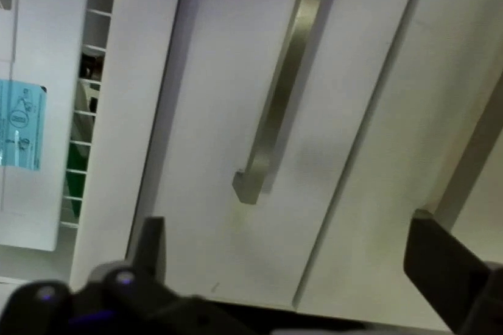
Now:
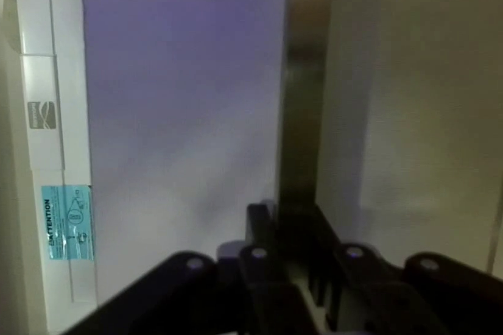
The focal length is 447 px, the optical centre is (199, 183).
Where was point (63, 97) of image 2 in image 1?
out of view
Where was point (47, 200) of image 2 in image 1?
out of view
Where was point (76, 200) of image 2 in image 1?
[23, 100]
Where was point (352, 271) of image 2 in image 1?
on the gripper
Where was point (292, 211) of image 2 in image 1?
moved
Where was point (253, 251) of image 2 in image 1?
on the gripper
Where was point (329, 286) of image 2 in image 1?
on the gripper
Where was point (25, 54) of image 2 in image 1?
out of view
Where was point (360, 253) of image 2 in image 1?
on the gripper
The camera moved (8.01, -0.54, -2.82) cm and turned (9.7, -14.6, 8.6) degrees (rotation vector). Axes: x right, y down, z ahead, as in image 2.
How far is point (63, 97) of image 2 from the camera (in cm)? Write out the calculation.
In image 1: out of view, so can't triangulate
Depth by eye: about 48.6 cm
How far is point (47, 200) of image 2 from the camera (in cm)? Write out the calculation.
In image 1: out of view, so can't triangulate
Depth by eye: about 51.9 cm
